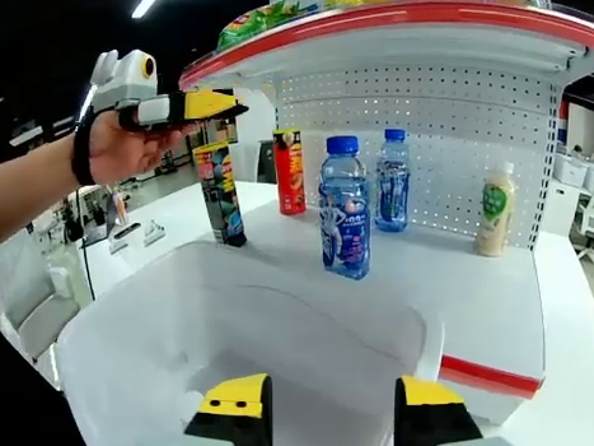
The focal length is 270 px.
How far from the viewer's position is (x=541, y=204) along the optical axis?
366 mm

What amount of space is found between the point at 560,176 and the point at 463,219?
2120mm

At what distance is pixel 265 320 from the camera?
0.375 m

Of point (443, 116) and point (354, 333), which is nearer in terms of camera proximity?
point (354, 333)

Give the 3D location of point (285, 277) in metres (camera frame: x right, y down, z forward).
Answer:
(-0.015, 0.067, 0.329)

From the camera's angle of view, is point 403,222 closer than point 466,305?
No

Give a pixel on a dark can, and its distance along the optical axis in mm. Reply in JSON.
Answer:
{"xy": [220, 193], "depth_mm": 485}

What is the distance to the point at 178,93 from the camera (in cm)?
21.9

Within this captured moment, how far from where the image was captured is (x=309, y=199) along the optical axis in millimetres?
740

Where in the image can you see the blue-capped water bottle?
(344,209)

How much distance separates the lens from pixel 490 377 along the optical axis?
19.1 centimetres

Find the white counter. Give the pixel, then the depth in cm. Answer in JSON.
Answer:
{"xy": [477, 287], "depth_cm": 32.9}

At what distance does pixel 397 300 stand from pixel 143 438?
1.487 ft

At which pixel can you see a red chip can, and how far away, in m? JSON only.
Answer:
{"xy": [289, 172], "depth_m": 0.633}

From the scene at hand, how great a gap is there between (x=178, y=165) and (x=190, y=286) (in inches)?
293.27

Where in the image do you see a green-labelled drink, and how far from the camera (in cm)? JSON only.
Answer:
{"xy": [496, 209], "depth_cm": 36.2}

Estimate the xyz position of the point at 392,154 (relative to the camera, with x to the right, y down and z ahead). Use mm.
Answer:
(176, -132, 474)

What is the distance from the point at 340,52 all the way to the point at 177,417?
698mm

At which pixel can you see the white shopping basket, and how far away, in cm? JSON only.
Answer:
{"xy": [146, 326], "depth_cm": 36.4}

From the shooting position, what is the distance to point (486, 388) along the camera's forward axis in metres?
0.192

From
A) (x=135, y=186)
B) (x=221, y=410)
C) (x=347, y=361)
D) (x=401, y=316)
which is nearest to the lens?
(x=221, y=410)

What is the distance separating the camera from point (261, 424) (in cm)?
6.4

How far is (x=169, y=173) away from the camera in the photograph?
6907mm
